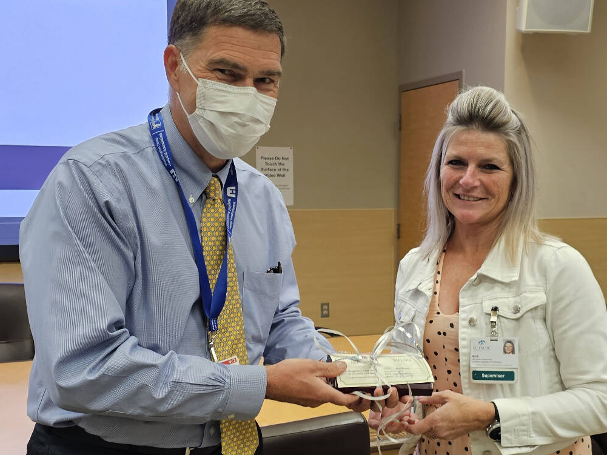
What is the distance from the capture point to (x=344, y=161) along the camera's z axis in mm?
5366

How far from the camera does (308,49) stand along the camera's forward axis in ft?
16.8

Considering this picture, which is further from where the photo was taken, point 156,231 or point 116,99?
point 116,99

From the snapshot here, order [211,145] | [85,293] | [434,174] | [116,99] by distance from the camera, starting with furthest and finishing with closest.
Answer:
[116,99]
[434,174]
[211,145]
[85,293]

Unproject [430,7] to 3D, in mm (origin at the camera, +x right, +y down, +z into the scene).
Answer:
(1025, -1770, 4910)

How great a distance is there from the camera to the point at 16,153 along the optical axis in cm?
379

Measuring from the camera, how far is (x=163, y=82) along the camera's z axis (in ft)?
13.2

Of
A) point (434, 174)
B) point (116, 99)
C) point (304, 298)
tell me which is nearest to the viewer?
point (434, 174)

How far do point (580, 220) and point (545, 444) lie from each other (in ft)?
11.0

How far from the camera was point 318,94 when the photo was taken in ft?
17.1

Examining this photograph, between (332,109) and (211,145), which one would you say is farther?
(332,109)

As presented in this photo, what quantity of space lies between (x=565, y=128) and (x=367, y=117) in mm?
1748

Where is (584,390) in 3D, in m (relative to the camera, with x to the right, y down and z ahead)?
(0.66, 0.38, 1.41)

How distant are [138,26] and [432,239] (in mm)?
2922

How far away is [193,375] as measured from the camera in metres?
1.10

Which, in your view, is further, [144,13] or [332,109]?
[332,109]

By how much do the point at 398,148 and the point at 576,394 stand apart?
4.27m

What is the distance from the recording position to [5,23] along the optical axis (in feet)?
12.2

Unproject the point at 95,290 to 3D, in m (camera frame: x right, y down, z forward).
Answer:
(-0.36, 0.11, 1.08)

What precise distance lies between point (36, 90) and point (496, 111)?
3156mm

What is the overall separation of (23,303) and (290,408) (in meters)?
1.37

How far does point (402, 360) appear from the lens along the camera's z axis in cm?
140

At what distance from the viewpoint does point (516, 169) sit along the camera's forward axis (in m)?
1.57
